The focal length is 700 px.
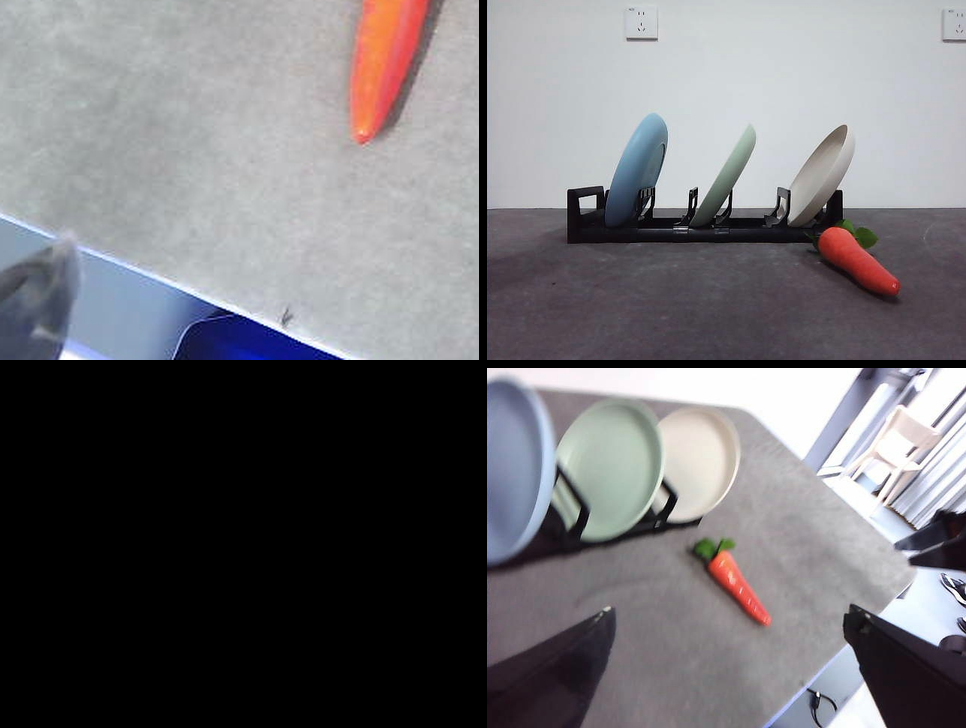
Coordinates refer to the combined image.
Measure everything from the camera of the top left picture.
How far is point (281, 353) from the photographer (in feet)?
3.129

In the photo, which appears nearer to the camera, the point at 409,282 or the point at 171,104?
the point at 409,282

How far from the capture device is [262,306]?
1.189 ft

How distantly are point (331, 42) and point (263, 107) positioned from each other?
51 millimetres

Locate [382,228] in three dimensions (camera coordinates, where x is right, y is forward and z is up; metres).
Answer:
(0.070, 0.343, -0.024)

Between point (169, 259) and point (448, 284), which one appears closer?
point (448, 284)

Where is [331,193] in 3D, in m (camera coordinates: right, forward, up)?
(0.047, 0.357, -0.007)

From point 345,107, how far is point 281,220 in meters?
0.068

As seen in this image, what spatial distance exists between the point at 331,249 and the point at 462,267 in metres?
0.066

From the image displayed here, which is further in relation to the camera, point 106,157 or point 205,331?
point 205,331

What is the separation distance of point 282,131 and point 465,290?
0.125m

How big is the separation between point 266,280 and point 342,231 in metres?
0.047

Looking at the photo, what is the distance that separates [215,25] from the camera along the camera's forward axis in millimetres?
402

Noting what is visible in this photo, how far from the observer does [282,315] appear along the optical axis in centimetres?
35.7

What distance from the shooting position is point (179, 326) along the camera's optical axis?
1.124 metres

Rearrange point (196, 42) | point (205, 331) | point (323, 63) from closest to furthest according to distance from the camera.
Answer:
point (323, 63), point (196, 42), point (205, 331)

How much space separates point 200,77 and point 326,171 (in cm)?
9.5

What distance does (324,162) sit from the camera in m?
0.361

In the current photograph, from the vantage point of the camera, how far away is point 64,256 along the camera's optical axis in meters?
0.128

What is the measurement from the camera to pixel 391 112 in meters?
0.350

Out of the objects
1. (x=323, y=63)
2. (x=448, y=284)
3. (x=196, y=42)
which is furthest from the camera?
(x=196, y=42)

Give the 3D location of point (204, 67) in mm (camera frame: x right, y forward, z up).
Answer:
(-20, 401, 64)

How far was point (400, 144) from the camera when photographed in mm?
346
